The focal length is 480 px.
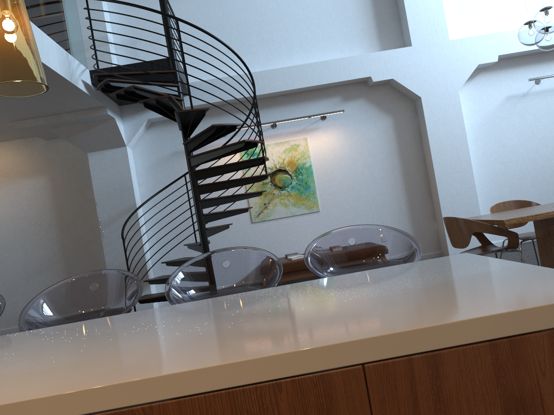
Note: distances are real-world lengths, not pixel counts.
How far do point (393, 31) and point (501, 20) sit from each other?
5.87 feet

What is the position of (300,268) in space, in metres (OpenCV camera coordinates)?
(0.33, 0.86, 6.73)

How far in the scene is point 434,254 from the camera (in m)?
7.71

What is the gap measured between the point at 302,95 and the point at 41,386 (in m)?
7.07

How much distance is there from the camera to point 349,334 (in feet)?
3.34

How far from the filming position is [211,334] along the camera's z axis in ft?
4.09

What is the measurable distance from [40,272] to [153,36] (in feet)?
13.6

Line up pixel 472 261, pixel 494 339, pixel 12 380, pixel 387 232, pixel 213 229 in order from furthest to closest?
pixel 213 229 → pixel 387 232 → pixel 472 261 → pixel 12 380 → pixel 494 339

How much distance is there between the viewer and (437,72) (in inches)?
294

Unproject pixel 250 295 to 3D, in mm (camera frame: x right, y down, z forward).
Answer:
(-96, 323, 1754)

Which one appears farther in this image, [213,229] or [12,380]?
[213,229]

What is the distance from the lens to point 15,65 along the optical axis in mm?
1263

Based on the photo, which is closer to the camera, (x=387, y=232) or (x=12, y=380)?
(x=12, y=380)

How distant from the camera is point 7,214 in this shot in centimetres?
753

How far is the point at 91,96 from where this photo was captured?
6.05 meters

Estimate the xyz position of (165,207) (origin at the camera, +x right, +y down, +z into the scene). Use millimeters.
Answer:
(-1611, 4, 6917)

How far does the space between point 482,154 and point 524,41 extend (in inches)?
132

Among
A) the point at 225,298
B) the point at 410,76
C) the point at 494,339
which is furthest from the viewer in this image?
the point at 410,76

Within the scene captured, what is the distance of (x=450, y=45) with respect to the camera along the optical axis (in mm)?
7479

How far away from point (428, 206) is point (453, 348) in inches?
278

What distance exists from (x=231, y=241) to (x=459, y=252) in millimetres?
3545

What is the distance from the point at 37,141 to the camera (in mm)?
7565

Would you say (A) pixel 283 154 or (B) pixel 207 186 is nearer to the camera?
(B) pixel 207 186
